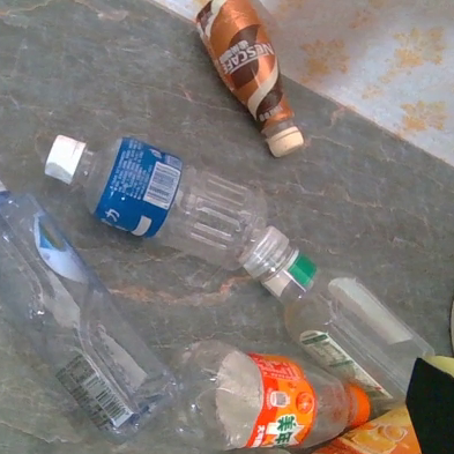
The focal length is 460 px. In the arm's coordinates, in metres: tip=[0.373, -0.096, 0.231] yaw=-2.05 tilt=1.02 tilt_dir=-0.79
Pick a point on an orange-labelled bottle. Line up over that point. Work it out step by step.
Orange-labelled bottle: pixel (269, 403)
Going straight down, the gripper lands at: (28, 431)
Offset right in the image ≈ 0.132 m
Offset up in the image ≈ 0.015 m
Image right, in the arm's axes = (cos(yaw), sin(yaw)) = (cos(-2.05), sin(-2.05)) = (-0.461, -0.887)
Image up, in the arm's axes = (-sin(yaw), cos(yaw)) = (0.887, -0.461)
Move = offset right · image right + offset up · image up = 0.132 · (-0.461, -0.887) + 0.015 · (0.887, -0.461) = (-0.048, -0.124) m
Goal = tip + move = (0.373, -0.096) + (-0.048, -0.124) = (0.325, -0.220) m
Length of the move = √((-0.048)² + (-0.124)²) = 0.133 m
Lined up already (within 0.02 m)? 0.133 ≥ 0.02, so no
